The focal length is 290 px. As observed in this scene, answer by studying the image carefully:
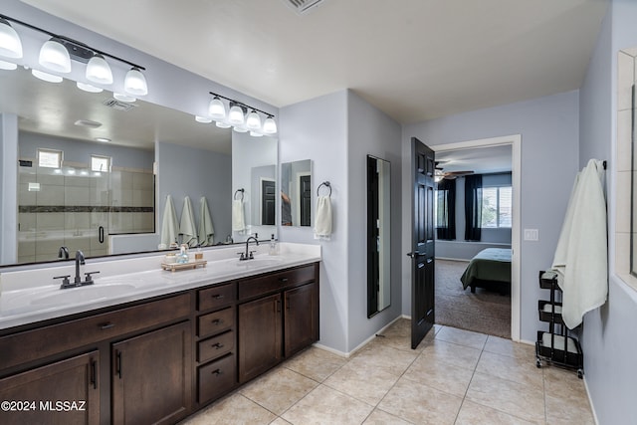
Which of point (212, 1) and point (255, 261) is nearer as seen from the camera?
point (212, 1)

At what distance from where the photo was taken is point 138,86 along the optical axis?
6.41ft

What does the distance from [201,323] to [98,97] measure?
1630 millimetres

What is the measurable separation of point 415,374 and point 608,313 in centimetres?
138

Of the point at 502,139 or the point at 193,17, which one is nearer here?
the point at 193,17

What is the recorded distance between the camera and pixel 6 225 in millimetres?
1614

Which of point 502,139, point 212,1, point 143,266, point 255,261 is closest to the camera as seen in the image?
point 212,1

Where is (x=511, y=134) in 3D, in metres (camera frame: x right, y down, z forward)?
(2.02, -0.82, 3.04)

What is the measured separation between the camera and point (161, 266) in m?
2.17

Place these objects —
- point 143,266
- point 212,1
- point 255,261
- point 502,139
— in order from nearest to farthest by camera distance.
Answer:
point 212,1, point 143,266, point 255,261, point 502,139

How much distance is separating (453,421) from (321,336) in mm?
1318

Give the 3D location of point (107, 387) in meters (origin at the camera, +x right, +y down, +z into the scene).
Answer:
(-1.06, 0.88, 1.46)

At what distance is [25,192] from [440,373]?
3165mm

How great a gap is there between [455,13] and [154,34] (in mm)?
1849

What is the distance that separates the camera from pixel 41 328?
1268 mm

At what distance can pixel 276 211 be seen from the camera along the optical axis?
315 cm

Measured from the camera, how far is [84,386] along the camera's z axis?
4.55 ft

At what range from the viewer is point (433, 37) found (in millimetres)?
1898

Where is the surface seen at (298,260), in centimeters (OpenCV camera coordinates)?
(-19, 44, 264)

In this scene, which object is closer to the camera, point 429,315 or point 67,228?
point 67,228

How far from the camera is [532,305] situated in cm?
292

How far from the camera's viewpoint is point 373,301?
3131 millimetres

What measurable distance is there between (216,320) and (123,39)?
1.96 m
